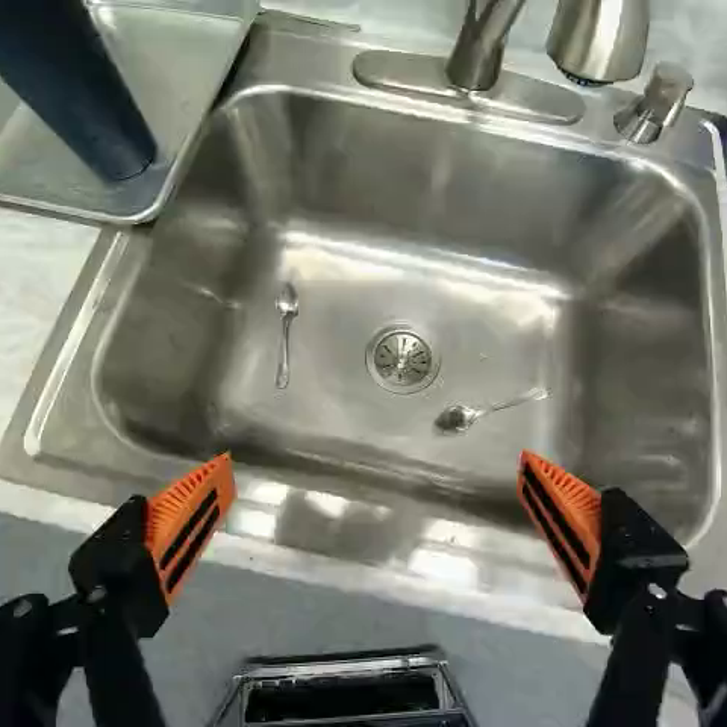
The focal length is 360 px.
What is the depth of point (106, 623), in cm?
9.6
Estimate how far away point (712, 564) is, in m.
0.284
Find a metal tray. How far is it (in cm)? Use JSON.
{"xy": [196, 43], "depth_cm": 40.7}
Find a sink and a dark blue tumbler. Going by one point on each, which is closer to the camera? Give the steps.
Sink: pixel (405, 182), depth ≈ 46.8 cm
Dark blue tumbler: pixel (73, 91), depth ≈ 27.3 cm
Depths: 27.3 < 46.8
Closer: dark blue tumbler
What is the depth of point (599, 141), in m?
0.393
